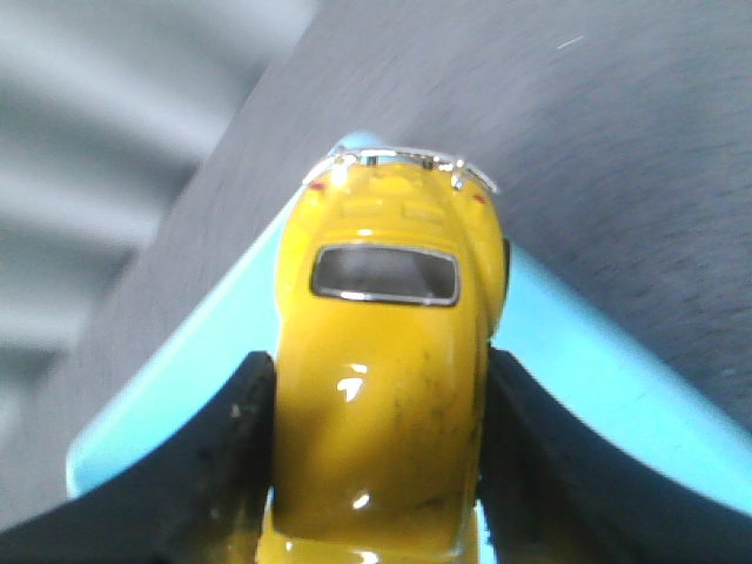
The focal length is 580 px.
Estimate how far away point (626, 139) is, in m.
0.304
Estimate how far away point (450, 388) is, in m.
0.093
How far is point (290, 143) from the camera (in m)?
0.411
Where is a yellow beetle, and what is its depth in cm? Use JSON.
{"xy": [393, 267], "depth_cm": 9.8}
